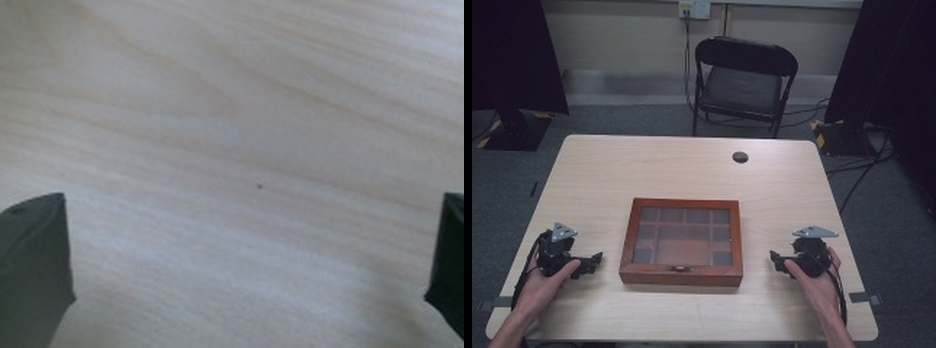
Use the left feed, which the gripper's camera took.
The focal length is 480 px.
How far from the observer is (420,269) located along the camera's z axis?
0.395 ft

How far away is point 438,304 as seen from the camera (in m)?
0.092

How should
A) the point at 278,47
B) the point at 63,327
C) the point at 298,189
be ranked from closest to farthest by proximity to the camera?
the point at 63,327, the point at 298,189, the point at 278,47

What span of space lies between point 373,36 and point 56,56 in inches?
3.95

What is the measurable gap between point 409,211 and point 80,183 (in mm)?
87

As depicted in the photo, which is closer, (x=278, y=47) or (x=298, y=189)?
(x=298, y=189)

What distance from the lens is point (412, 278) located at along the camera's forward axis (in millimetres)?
119

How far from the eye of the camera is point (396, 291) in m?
0.117

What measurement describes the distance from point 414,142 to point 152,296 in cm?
8.3

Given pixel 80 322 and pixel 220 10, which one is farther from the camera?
pixel 220 10

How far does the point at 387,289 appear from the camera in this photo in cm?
11.8

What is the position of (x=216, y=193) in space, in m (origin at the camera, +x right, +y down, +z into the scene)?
(-0.004, 0.005, 0.128)

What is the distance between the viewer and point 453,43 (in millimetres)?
157

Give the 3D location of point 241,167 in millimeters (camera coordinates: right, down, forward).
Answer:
(2, -2, 132)

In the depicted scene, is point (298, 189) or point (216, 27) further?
point (216, 27)

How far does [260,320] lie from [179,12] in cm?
10.2

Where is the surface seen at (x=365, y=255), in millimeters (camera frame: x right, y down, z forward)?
(33, 21, 121)

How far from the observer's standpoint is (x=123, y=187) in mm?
128

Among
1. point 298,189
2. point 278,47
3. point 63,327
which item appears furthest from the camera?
point 278,47

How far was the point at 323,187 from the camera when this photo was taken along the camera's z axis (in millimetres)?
130

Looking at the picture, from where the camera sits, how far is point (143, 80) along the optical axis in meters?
0.145

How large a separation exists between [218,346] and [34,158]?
0.234 ft
